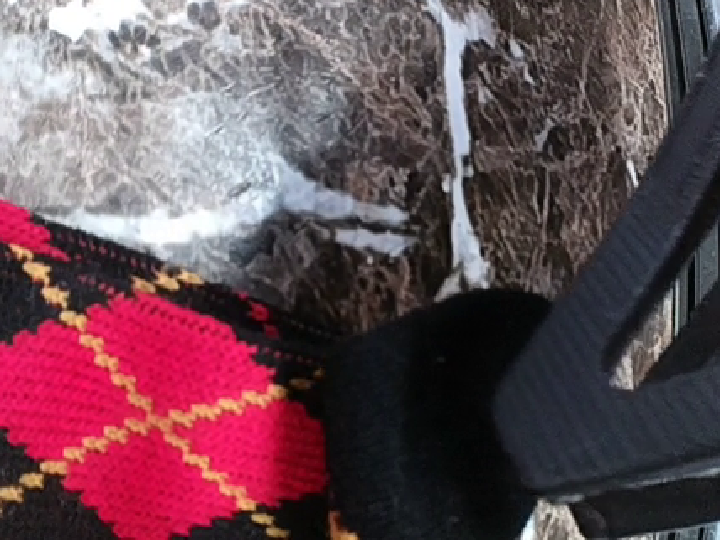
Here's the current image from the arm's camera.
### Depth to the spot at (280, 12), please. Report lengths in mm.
The spot at (280, 12) has a depth from the camera of 96 millimeters.

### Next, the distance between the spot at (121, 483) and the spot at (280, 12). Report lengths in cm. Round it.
The segment joining the spot at (121, 483) and the spot at (280, 12) has a length of 8 centimeters.

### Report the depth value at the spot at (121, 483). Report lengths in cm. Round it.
Seen from the camera, the spot at (121, 483) lies at a depth of 7 centimeters.

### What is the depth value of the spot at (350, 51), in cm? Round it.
From the viewpoint of this photo, the spot at (350, 51) is 10 centimeters away.

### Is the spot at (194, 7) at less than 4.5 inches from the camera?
yes

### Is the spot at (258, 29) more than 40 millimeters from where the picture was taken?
yes

